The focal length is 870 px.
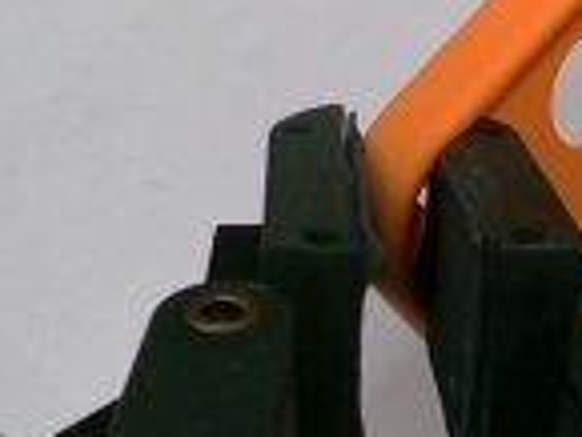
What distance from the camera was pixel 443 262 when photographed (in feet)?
0.317

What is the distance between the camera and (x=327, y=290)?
8.2 centimetres

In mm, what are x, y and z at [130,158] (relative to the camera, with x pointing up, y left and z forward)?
(22, 57, 316)

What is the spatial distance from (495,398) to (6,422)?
215mm

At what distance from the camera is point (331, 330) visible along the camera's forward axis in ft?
0.272

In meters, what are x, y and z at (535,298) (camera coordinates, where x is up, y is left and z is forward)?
(-0.007, -0.023, 0.080)

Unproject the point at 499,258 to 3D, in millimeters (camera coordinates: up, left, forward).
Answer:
(-4, -19, 79)

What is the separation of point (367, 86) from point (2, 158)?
0.137 m

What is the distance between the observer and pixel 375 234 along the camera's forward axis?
10.1 cm

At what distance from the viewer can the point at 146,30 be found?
351 mm

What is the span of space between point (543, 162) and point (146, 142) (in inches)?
8.29

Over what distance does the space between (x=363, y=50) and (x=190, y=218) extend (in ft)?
0.307

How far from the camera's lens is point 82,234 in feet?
0.985

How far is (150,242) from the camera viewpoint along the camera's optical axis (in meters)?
0.295

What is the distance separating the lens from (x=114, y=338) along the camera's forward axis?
27.6 cm

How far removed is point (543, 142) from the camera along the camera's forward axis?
0.128 m
